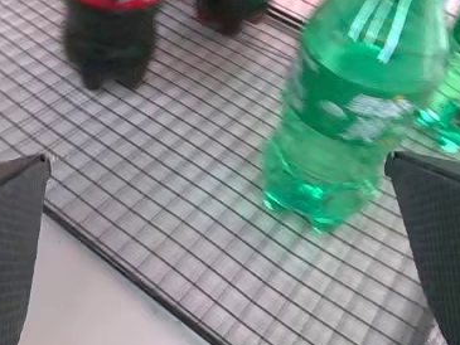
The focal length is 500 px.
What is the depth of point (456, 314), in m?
0.078
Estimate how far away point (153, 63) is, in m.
0.351
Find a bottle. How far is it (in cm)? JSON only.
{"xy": [352, 95], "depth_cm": 19.4}
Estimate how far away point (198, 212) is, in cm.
26.8
